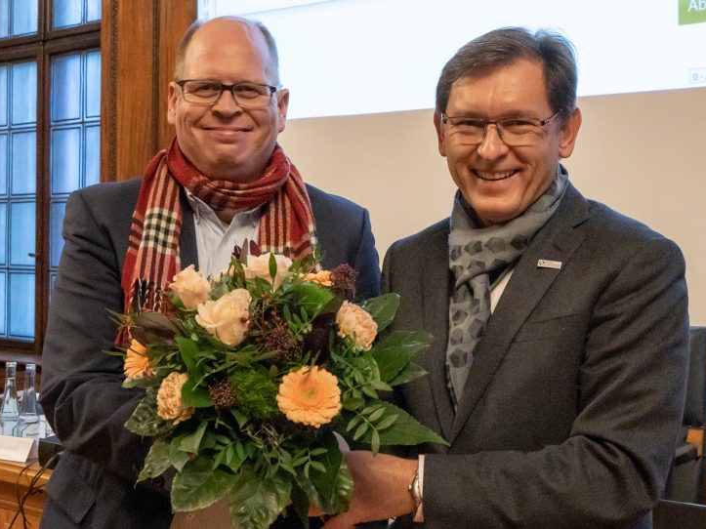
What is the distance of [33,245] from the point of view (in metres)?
6.99

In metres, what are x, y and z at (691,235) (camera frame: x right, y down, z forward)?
(0.99, -0.08, 2.59)

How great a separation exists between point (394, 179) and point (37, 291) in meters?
4.33

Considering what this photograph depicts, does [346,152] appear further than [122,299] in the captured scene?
Yes

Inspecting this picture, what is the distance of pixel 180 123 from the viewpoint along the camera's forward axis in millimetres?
1841

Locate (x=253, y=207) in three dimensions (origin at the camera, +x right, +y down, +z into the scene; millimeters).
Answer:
(-211, -121, 1893)

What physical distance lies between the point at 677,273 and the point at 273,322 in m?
0.62

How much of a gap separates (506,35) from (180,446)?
809 millimetres

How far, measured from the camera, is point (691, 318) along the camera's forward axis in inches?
102

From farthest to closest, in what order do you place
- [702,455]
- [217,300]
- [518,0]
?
[518,0] > [702,455] > [217,300]

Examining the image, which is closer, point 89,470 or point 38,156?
point 89,470

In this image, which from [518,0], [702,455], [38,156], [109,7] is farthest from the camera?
[38,156]

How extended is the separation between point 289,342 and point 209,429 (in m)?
0.17

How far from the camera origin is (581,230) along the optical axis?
4.68 feet

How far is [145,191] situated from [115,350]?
362 millimetres

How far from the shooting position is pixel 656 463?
1.29m

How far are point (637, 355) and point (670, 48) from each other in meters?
1.52

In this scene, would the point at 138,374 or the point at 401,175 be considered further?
the point at 401,175

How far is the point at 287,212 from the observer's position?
192cm

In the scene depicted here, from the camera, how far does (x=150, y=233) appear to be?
178cm

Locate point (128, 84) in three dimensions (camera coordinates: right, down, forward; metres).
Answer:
(-1.01, -0.81, 4.03)

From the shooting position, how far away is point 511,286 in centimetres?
142

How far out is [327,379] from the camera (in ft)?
3.79
